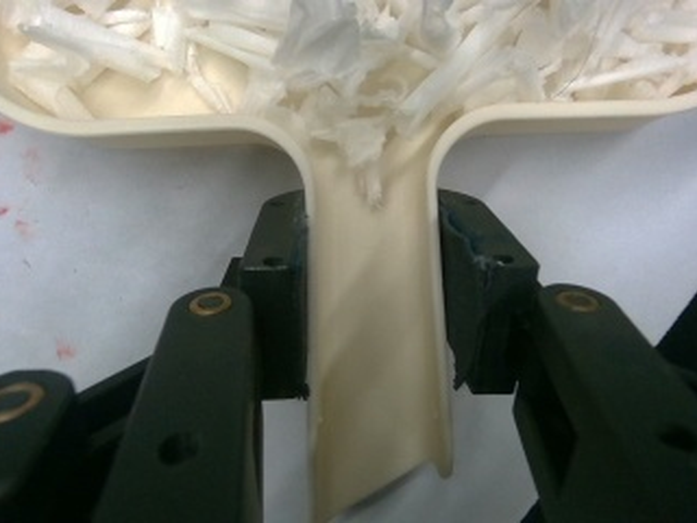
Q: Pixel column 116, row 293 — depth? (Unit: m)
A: roughly 0.115m
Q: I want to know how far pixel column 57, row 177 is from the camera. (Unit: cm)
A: roughly 11.7cm
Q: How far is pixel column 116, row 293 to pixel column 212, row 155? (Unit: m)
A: roughly 0.041m
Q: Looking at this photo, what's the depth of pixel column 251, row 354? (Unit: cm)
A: roughly 6.2cm
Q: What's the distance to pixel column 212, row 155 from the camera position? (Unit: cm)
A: roughly 11.5cm
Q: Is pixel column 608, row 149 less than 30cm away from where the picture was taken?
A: yep
